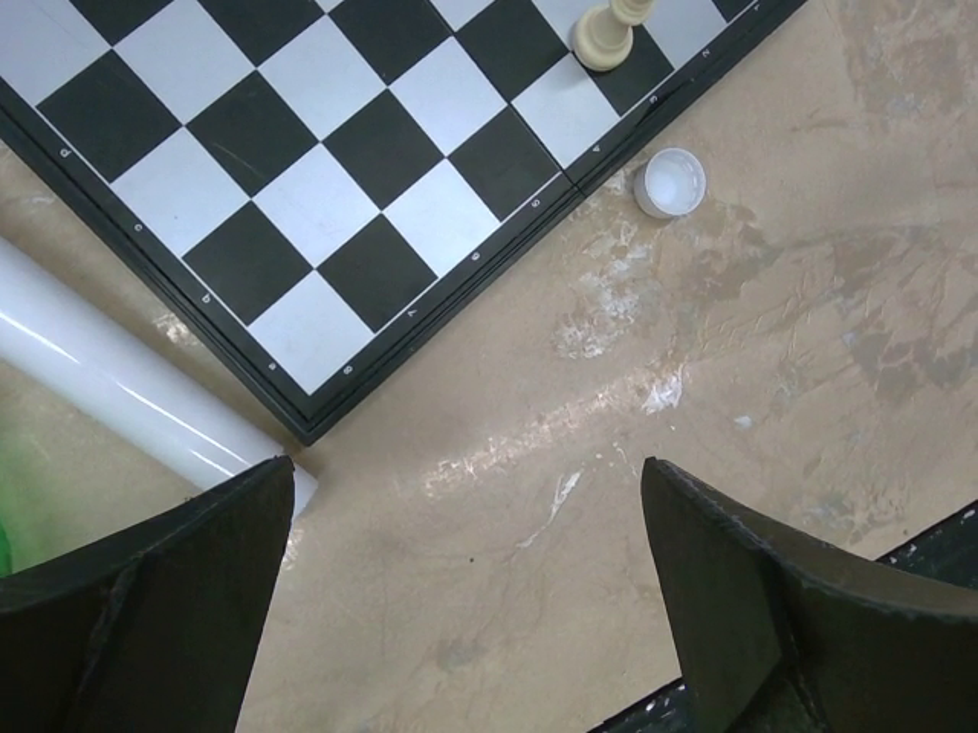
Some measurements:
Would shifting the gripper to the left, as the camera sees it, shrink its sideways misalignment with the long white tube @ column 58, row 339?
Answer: Yes.
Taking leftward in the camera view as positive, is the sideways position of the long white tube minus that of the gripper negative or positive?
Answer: Positive.
